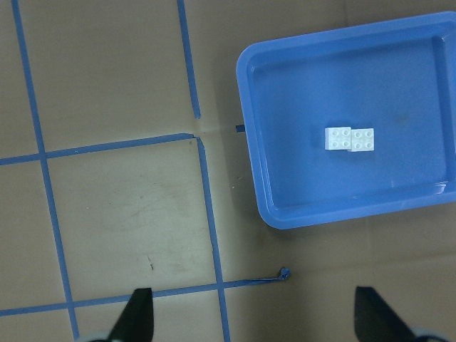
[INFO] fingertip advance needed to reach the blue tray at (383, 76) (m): 0.35
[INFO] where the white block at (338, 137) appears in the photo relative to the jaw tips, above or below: above
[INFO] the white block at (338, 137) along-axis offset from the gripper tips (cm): 33
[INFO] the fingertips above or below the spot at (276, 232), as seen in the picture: below
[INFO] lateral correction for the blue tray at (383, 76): right
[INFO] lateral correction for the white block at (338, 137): right
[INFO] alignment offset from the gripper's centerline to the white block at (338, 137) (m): 0.14 right, 0.07 up
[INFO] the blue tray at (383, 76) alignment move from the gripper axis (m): 0.21 right, 0.16 up
